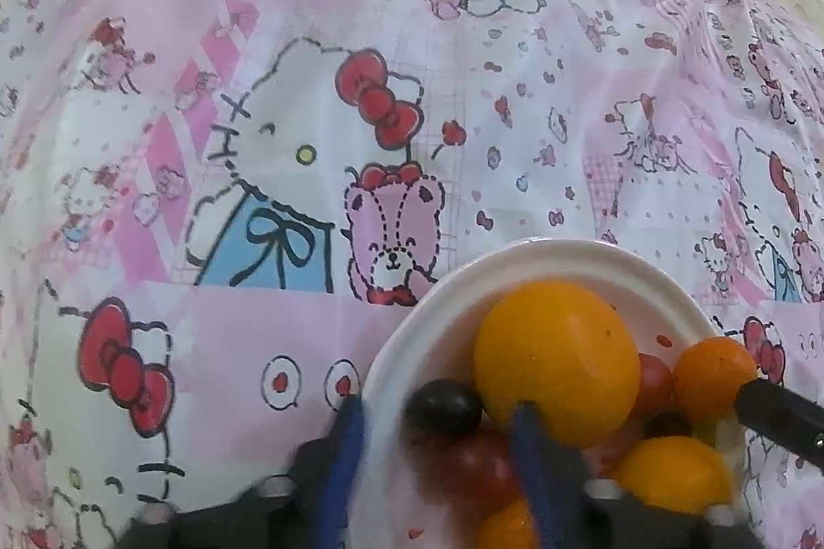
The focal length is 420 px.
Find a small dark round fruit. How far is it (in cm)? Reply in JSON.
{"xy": [443, 406], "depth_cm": 14.0}
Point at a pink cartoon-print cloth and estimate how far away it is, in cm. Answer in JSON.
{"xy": [242, 108], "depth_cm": 15.6}
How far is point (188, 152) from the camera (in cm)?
14.1
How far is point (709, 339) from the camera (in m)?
0.165
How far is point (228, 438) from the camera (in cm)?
12.7
